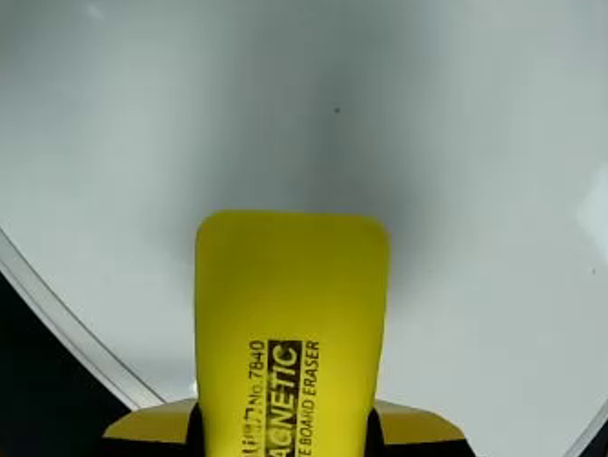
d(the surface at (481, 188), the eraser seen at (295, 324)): 137 mm
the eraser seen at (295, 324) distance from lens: 85 mm
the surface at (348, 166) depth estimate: 173 mm
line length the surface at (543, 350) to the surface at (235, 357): 187 mm
